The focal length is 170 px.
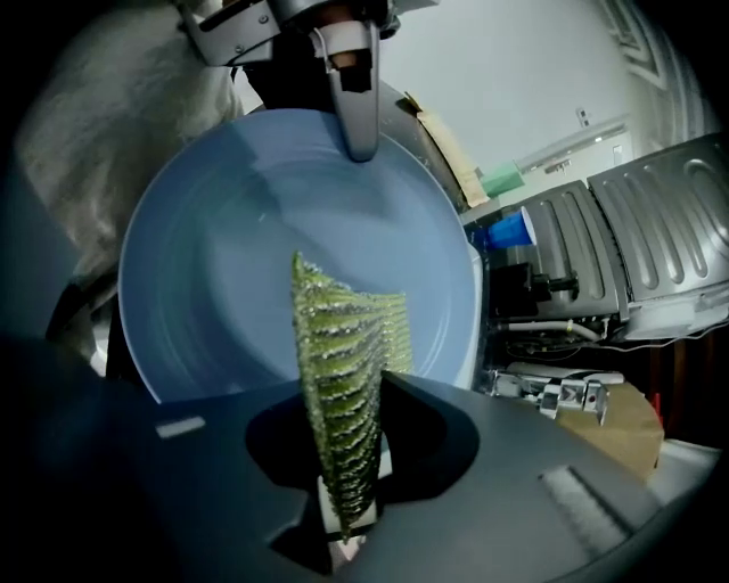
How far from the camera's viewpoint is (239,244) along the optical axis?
9.9cm

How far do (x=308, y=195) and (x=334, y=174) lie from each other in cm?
3.0

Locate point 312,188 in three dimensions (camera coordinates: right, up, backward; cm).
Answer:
(-4.4, 7.8, -12.3)

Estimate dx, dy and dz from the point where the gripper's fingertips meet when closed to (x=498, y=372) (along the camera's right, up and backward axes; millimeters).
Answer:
(223, -92, -122)

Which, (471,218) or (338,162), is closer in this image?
(338,162)

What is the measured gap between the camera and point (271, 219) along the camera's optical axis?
111 mm

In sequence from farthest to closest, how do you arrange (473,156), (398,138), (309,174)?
(473,156)
(398,138)
(309,174)

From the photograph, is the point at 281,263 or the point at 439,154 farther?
the point at 439,154

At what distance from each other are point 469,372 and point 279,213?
0.32 m

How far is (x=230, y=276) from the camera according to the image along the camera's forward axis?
0.09 metres

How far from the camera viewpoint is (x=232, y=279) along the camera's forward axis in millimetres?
95

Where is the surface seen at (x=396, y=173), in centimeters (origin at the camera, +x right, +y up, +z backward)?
(2.7, 10.7, -14.5)

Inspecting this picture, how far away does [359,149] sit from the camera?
0.373ft

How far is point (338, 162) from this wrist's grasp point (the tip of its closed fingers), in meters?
0.16

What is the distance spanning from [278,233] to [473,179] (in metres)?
0.32

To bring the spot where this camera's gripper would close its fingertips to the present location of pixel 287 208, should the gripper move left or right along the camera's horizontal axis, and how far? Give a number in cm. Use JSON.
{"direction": "left", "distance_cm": 5.4}

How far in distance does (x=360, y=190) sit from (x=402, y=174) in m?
0.04

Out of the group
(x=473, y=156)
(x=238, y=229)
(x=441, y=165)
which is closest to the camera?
(x=238, y=229)

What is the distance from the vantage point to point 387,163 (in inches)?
5.43

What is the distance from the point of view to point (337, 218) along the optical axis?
0.14 meters

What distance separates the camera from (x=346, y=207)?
14.0 cm

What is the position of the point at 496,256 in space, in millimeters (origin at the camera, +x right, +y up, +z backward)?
(258, 59, -298)

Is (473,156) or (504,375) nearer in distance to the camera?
(504,375)

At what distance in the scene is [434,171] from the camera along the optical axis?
22.0 cm

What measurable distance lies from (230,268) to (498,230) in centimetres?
38.8

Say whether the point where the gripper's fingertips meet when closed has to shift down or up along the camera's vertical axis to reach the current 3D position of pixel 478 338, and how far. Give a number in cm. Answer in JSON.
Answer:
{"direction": "down", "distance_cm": 3.2}

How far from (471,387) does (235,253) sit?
0.34 meters
